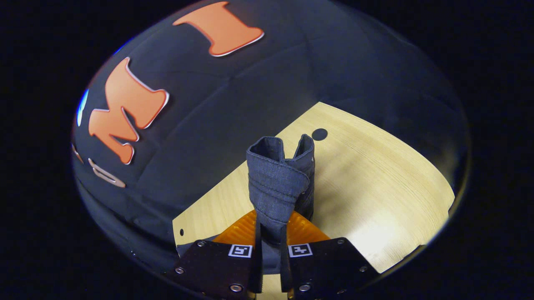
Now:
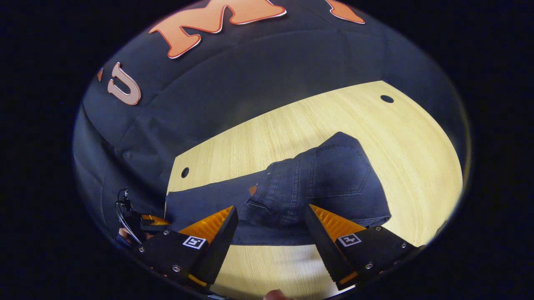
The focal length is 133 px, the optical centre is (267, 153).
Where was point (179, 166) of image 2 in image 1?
[176, 227]
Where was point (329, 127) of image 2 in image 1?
hidden
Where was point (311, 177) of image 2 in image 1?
hidden
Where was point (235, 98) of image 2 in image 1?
[188, 178]
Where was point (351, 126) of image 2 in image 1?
hidden
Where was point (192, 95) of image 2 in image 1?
[159, 182]
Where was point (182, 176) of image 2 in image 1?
[181, 235]
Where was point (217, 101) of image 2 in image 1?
[178, 182]
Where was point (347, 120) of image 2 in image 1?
hidden
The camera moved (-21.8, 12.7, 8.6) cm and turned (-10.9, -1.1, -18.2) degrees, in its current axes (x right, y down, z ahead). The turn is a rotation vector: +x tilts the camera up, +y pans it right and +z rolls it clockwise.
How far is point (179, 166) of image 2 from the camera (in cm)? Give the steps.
Match in image 1: (176, 227)
Lens distortion: too large to triangulate
Depth: about 52.7 cm
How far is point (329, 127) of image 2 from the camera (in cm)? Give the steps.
Match in image 1: hidden, so can't triangulate
Depth: about 33.9 cm
